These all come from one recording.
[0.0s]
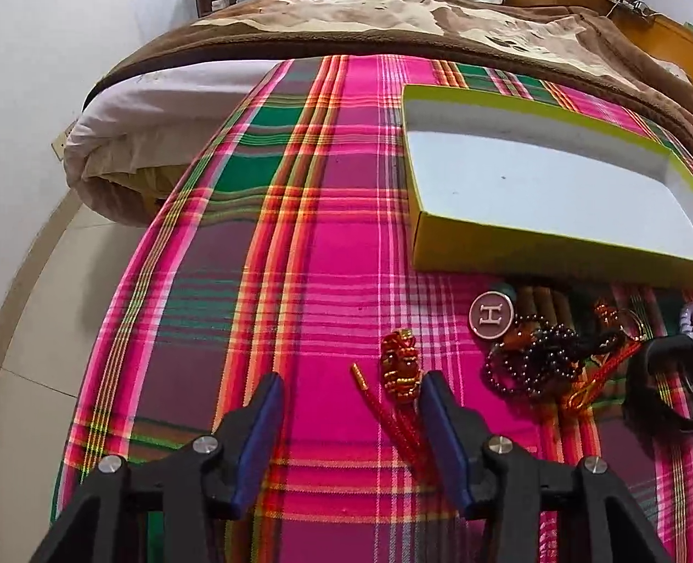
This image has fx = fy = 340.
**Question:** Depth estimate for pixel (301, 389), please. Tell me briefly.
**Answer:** Around 122mm.

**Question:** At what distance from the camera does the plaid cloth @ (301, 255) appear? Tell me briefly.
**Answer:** That's 159mm.

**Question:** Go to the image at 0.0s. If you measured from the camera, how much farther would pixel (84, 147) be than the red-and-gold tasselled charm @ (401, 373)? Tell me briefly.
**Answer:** My estimate is 335mm.

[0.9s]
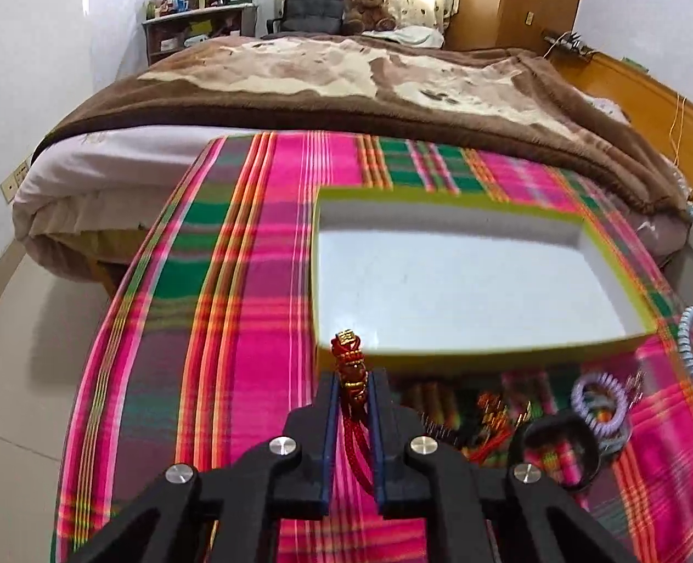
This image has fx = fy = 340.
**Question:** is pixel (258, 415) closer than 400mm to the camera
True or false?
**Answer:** true

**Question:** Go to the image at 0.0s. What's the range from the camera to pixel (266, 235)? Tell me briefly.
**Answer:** 168mm, roughly.

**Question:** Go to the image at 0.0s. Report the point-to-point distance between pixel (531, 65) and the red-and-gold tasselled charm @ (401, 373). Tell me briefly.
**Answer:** It's about 567mm.

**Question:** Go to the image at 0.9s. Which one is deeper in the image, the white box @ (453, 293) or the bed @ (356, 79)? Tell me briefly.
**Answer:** The bed, I'd say.

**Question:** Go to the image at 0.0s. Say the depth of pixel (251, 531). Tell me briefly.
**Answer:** 90mm, roughly.

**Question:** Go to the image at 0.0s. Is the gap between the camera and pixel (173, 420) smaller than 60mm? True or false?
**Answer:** false

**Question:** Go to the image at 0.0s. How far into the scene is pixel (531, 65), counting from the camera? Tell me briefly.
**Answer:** 412mm or so.

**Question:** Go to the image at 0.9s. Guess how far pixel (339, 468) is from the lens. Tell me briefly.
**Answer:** I'd estimate 152mm.

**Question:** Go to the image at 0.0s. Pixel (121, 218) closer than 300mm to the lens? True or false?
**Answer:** false

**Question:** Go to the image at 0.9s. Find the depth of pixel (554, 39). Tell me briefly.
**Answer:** Its depth is about 1306mm.

